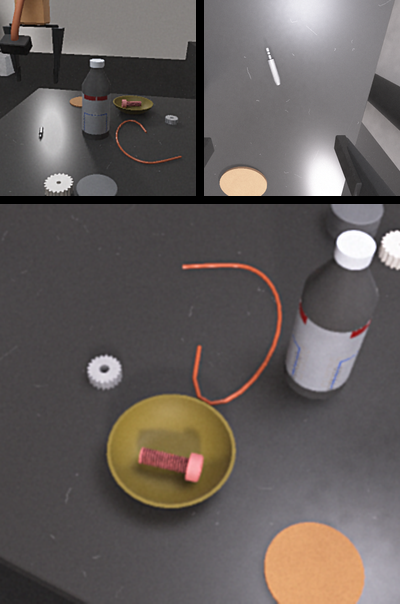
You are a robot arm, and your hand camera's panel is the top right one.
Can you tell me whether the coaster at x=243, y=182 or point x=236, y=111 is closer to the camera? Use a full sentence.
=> In the comparison between the coaster at x=243, y=182 and point x=236, y=111, the closer to the camera is point x=236, y=111.
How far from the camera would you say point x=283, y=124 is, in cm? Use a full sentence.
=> Along the camera's viewing axis, point x=283, y=124 is 24 centimetres out.
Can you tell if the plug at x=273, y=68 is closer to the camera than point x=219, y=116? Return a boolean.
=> True
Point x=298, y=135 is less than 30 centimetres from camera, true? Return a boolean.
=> True
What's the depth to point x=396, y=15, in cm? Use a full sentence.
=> Point x=396, y=15 sits 55 centimetres from the camera.
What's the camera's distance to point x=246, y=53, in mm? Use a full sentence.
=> Measured from the camera, point x=246, y=53 is 193 millimetres away.
